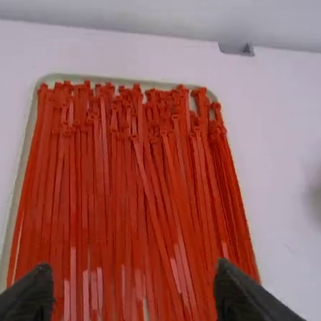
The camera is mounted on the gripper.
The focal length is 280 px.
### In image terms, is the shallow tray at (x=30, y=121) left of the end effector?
yes

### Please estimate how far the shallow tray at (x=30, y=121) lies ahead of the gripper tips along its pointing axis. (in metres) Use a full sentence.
The shallow tray at (x=30, y=121) lies ahead of the gripper tips, along the gripper axis, by 0.269 m.

